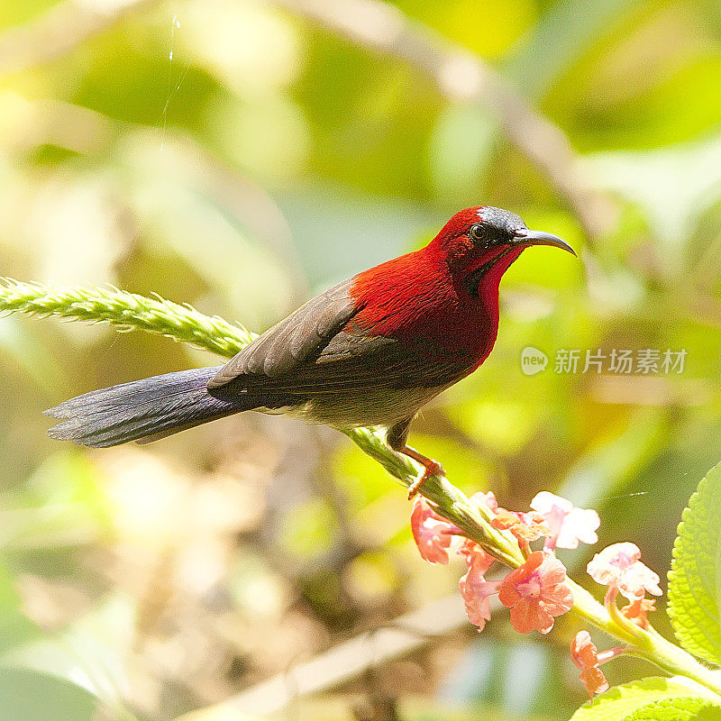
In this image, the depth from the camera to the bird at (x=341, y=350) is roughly 8 inches.
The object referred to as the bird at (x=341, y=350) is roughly 4 inches long.
